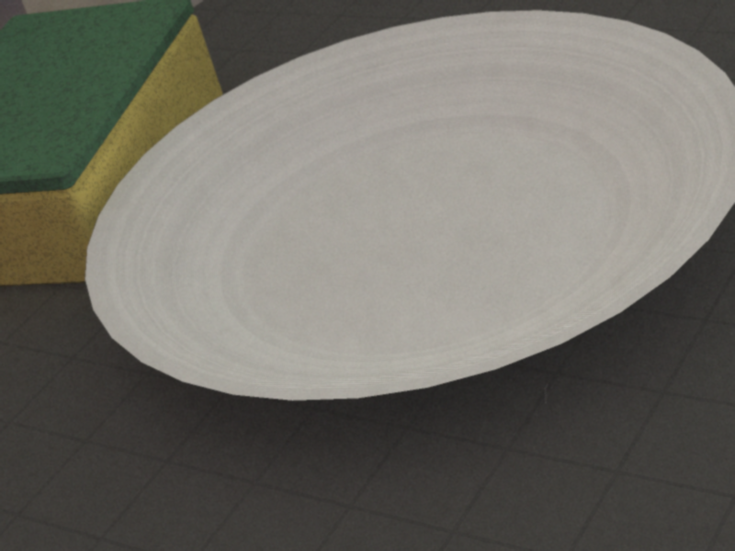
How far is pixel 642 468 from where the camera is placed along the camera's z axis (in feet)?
1.14

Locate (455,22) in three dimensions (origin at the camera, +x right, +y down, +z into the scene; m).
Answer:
(0.028, -0.080, 0.495)

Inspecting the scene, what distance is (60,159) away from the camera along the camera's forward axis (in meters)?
0.45

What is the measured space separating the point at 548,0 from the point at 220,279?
6.96 inches

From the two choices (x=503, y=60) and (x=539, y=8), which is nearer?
(x=503, y=60)

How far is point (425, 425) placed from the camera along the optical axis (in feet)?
1.24

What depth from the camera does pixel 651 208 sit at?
41.2 centimetres

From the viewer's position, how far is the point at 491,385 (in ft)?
1.26

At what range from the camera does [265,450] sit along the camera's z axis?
1.266ft

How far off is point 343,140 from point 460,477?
155mm

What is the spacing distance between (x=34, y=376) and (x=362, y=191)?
0.359ft

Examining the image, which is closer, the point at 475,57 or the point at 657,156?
the point at 657,156

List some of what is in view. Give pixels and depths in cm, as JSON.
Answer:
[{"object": "plate", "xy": [416, 206], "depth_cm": 45.1}]

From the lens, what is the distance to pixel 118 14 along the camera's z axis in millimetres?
525

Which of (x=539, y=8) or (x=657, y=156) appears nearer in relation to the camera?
(x=657, y=156)

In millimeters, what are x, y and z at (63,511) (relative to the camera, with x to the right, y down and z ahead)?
(-75, 58, 386)

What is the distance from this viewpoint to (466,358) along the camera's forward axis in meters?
0.37

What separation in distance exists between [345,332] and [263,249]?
54 mm
